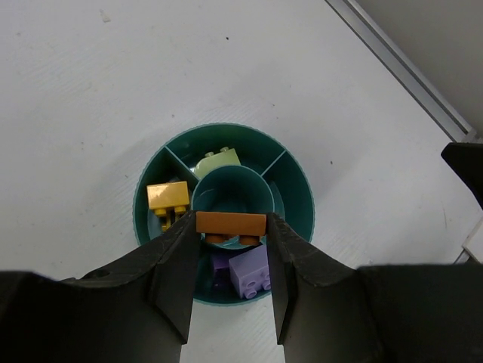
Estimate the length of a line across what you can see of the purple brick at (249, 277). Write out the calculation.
Physical span ≈ 3.6 cm
Edge pixels: (247, 252), (252, 297)
Span in the image = sqrt((252 - 247)^2 + (297 - 252)^2) = 45 px
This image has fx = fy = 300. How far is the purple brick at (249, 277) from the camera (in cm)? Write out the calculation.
Distance = focal length * physical span / span in the image = 300 * 3.6 / 45 = 24.0 cm
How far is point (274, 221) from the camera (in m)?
0.125
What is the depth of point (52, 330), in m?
0.040
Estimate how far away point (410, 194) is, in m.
0.388
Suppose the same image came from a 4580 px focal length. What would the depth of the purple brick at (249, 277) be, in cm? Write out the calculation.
Distance = focal length * physical span / span in the image = 4580 * 3.6 / 45 = 366.4 cm
